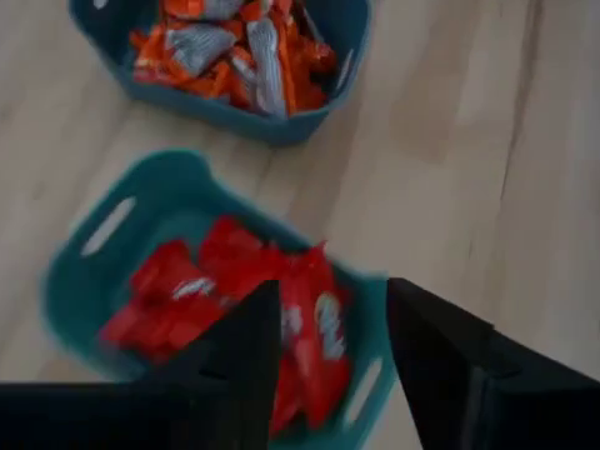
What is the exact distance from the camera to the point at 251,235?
0.23 metres

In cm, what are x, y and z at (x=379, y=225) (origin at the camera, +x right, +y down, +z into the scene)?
(5.1, 0.0, 26.3)

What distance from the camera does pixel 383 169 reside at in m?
0.28

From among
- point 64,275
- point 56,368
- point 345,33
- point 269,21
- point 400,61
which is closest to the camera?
point 64,275

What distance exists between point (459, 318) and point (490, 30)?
12.98 inches

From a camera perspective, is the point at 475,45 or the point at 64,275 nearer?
the point at 64,275

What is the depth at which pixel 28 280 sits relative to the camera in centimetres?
21.5

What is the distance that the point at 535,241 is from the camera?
28.2cm

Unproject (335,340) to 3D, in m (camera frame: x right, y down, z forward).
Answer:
(0.017, 0.057, 0.198)

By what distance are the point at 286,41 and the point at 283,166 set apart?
0.07m

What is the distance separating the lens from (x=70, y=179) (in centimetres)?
23.4

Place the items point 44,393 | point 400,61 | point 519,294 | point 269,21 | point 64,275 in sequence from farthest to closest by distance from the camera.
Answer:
1. point 400,61
2. point 519,294
3. point 269,21
4. point 64,275
5. point 44,393

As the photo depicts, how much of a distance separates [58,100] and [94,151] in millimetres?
42

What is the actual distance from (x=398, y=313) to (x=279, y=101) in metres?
0.17

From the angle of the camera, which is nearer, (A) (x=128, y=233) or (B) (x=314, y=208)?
(A) (x=128, y=233)

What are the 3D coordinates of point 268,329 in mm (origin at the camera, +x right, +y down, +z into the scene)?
(-6, 21, 81)

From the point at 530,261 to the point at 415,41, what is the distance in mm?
182

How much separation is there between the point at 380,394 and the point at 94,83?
9.71 inches

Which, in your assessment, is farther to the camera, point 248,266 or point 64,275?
point 248,266

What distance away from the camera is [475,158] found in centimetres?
29.2

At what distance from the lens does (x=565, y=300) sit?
0.27 m

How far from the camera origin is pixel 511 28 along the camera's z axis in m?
0.34

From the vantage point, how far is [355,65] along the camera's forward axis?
22.4 cm
